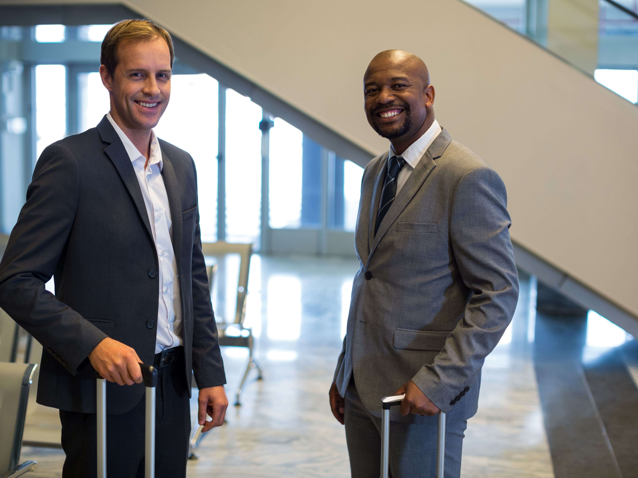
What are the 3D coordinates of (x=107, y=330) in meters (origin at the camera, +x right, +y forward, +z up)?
(-0.52, 1.42, -0.22)

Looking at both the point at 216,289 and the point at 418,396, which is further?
the point at 216,289

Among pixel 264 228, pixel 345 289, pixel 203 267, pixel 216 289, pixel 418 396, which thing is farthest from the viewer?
pixel 264 228

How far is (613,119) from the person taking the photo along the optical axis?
10.7 ft

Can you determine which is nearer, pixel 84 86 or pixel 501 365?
pixel 501 365

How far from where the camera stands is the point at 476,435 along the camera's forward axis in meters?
3.69

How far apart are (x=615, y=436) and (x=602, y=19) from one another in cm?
253

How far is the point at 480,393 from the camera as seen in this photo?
13.6 feet

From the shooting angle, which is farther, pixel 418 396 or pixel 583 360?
pixel 583 360

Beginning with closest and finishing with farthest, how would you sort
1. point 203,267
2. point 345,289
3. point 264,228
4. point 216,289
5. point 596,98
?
point 203,267, point 596,98, point 216,289, point 345,289, point 264,228

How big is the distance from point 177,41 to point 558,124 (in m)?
2.35

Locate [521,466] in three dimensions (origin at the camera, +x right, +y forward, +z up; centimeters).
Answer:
(114, 332, -128)

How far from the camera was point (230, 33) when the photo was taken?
11.9ft

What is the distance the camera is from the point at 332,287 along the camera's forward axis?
25.1ft

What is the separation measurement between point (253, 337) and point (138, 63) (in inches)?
153

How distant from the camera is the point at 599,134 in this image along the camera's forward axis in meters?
3.28

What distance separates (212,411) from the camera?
1.69 metres

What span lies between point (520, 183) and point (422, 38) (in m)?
1.01

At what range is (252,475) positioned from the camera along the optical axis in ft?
10.2

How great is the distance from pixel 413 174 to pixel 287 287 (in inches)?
236

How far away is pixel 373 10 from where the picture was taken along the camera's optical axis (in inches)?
137

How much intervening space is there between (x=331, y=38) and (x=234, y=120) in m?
6.41

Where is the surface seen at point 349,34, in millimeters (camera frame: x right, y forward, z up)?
(183, 3511, 1225)
